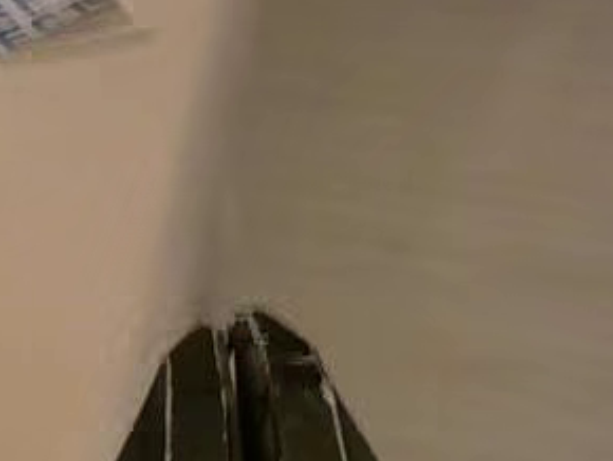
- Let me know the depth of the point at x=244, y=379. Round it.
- About 4 in from the camera.
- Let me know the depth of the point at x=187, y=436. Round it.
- About 3 in from the camera.
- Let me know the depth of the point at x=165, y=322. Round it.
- About 22 in from the camera.
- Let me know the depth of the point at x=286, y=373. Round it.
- About 4 in from the camera.
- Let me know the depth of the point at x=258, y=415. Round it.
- About 3 in from the camera.
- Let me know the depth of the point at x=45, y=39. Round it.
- About 29 in from the camera.
